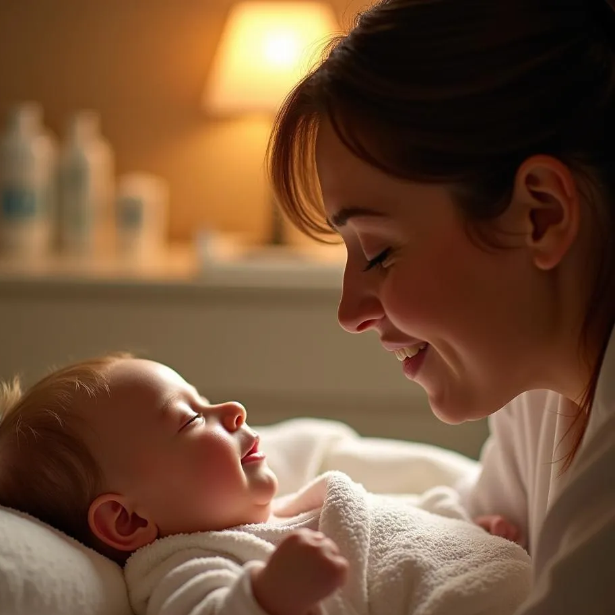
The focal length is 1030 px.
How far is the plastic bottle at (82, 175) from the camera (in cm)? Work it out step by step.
Opposite edges: (85, 111), (85, 257)
Real size ≈ 34.6 cm
Size in pixels = 257 - 111 = 146 px
Distance from the camera = focal length × real size / size in pixels = 1030 × 34.6 / 146 = 244.1 cm
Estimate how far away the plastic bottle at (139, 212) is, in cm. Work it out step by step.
Opposite edges: (142, 172), (140, 263)
Real size ≈ 21.1 cm
Size in pixels = √((142 - 140)² + (263 - 172)²) = 91 px
Distance from the camera = focal length × real size / size in pixels = 1030 × 21.1 / 91 = 238.8 cm
